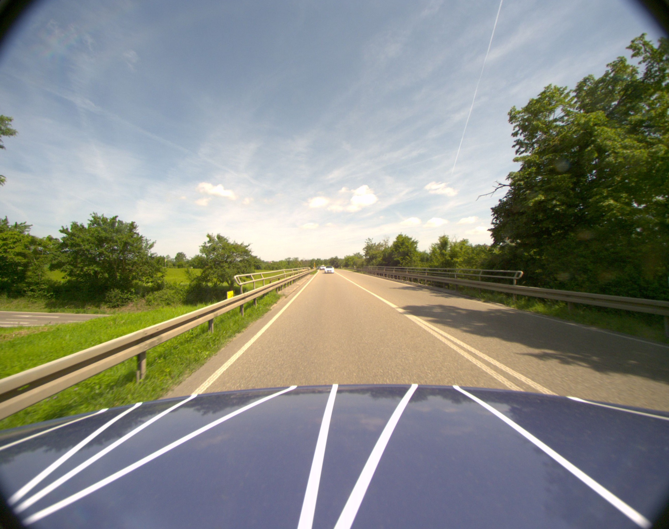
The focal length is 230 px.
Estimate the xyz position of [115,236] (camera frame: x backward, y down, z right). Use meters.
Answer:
(-28.61, -3.72, -26.85)

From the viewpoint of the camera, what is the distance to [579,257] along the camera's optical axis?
8609 millimetres

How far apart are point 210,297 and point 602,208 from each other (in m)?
37.2

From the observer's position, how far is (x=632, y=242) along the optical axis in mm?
6970

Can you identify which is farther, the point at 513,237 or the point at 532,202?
the point at 513,237

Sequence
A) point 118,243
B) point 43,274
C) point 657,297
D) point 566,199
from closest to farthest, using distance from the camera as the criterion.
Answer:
point 657,297
point 566,199
point 118,243
point 43,274

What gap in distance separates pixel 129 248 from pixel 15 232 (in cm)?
1428

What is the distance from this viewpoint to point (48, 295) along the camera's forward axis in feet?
102

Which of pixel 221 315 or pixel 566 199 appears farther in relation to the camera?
pixel 566 199

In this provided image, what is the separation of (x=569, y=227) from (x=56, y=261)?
151 feet

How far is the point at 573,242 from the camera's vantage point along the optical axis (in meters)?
8.92

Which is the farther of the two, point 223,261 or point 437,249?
point 437,249

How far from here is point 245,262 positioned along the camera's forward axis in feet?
116

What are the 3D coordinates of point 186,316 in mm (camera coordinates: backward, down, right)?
(-8730, 1813, -5538)

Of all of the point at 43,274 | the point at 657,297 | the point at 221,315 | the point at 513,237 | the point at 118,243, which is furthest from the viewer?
the point at 43,274

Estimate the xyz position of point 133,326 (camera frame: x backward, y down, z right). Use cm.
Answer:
(-765, 195, -658)

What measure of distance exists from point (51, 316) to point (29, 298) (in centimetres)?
889

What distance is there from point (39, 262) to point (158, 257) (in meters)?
13.5

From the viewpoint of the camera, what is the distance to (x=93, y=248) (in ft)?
90.3

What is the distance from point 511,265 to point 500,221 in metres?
2.73

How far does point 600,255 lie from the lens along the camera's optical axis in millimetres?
7801

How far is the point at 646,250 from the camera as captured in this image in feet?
21.7

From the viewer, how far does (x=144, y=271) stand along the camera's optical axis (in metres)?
31.4
